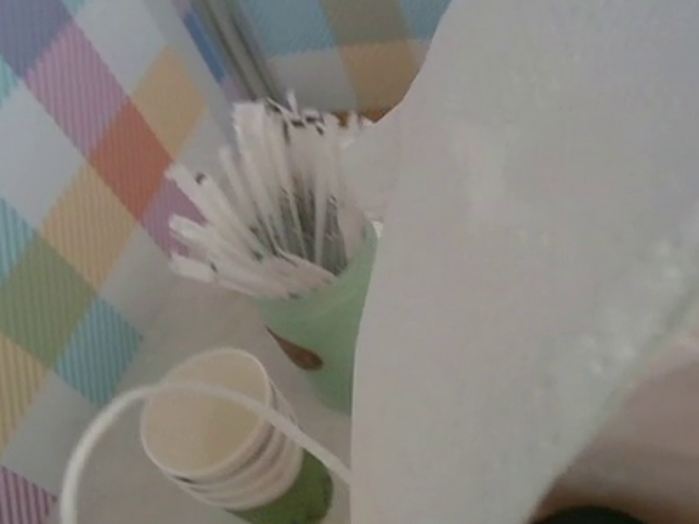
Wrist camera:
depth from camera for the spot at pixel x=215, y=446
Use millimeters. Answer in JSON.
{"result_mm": 403}
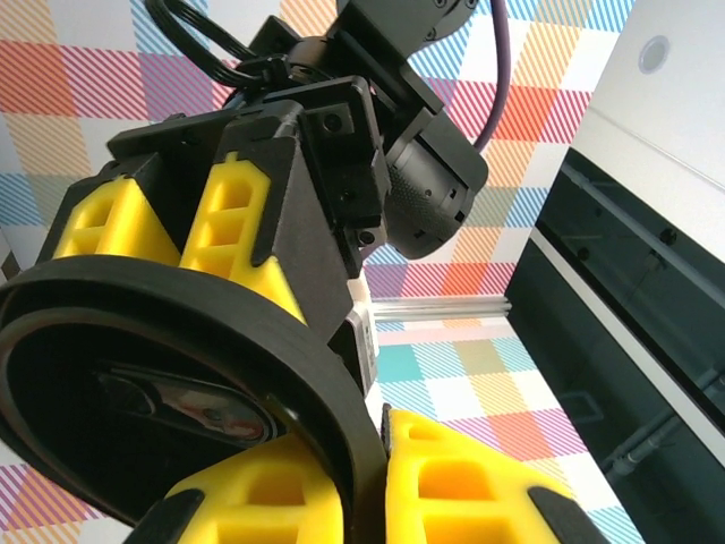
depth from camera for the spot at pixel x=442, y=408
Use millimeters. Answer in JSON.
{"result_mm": 749}
